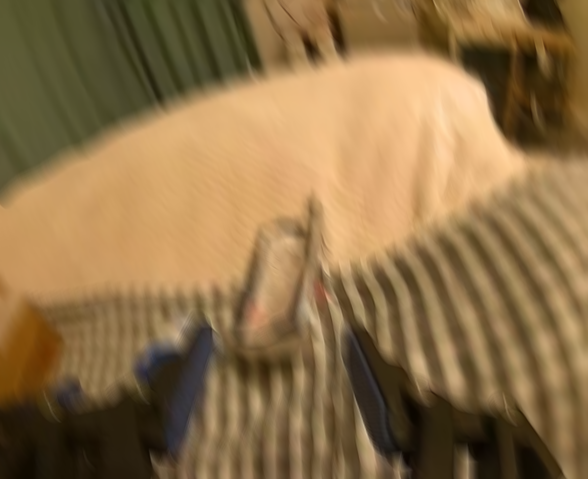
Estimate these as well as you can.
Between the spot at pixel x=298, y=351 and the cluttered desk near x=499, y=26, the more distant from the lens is the cluttered desk near x=499, y=26.
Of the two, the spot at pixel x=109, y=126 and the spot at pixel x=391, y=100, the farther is the spot at pixel x=109, y=126.
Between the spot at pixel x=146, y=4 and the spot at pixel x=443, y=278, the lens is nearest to the spot at pixel x=443, y=278.
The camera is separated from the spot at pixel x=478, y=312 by 156 mm.
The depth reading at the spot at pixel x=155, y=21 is 1582 mm.
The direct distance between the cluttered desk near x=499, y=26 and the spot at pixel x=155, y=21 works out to 2043 mm.
